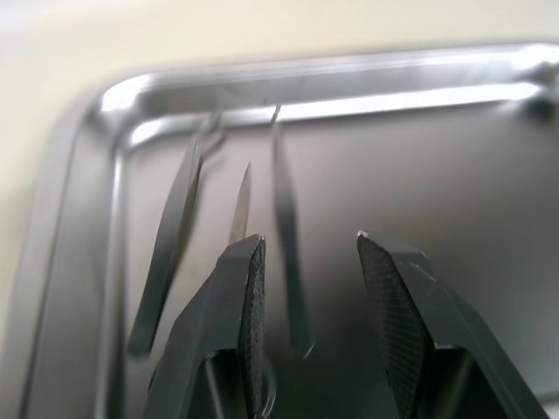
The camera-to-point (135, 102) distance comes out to 21.0cm.
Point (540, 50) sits 23.5cm from the camera.
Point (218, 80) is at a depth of 21.0cm.
